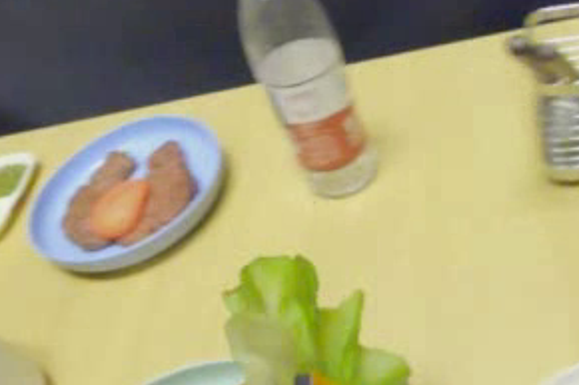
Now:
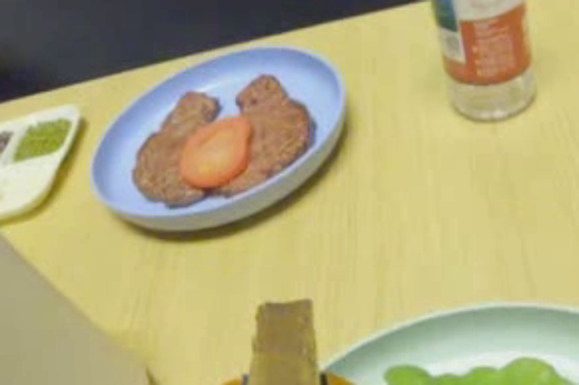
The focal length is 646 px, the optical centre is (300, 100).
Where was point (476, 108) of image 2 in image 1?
[322, 186]
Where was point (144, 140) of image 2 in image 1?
[75, 191]
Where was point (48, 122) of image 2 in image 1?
[11, 166]
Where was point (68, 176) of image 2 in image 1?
[18, 217]
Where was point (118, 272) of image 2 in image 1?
[41, 304]
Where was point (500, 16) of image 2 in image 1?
[321, 121]
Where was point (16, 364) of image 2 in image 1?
out of view
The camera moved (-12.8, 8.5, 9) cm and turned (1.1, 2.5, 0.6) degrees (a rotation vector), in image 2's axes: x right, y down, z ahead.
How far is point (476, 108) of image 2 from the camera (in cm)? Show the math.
In image 1: (322, 186)
Lens distortion: too large to triangulate
Estimated depth ≈ 43.5 cm
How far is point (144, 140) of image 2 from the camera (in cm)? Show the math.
In image 1: (75, 191)
Lens distortion: too large to triangulate
Estimated depth ≈ 52.3 cm
